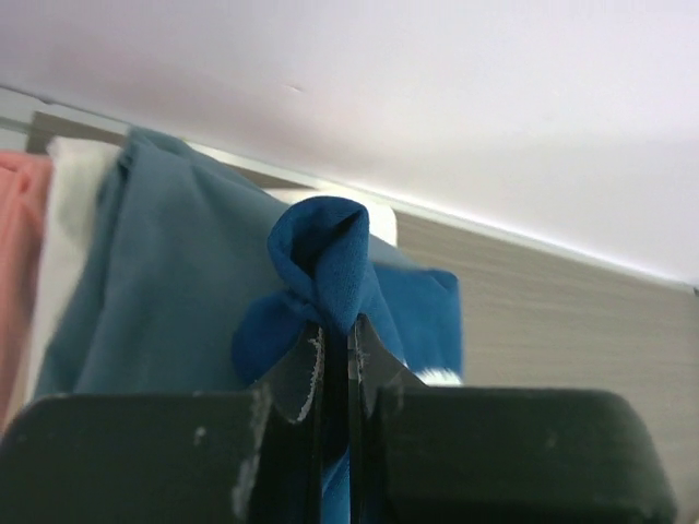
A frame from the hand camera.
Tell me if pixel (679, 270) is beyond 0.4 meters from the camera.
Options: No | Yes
Yes
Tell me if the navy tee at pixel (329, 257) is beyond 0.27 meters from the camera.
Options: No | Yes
No
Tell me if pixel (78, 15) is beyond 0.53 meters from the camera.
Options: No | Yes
No
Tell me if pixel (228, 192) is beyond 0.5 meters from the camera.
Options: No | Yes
No
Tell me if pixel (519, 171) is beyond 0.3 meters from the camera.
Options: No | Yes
Yes
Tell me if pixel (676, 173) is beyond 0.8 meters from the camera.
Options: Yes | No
No
